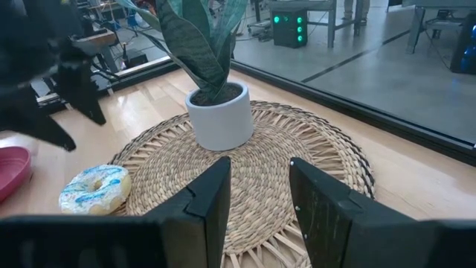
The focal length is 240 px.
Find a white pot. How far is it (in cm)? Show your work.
Position in the image: (222, 121)
Edge pixels: (192, 124), (250, 111)
Size in pixels = √((250 - 192)² + (124 - 111)²) = 59 px
Actual size ≈ 9.0 cm
Depth = focal length · actual size / size in pixels = 240 · 9.0 / 59 = 36.6 cm
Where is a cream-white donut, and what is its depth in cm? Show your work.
Position in the image: (94, 193)
Edge pixels: (65, 188), (130, 190)
Size in pixels = √((130 - 65)² + (190 - 188)²) = 65 px
Actual size ≈ 8.0 cm
Depth = focal length · actual size / size in pixels = 240 · 8.0 / 65 = 29.5 cm
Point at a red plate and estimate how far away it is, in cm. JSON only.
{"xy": [15, 158], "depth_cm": 44.0}
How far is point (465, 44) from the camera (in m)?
1.794
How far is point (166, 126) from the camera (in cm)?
45.6
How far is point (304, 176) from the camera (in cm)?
8.7
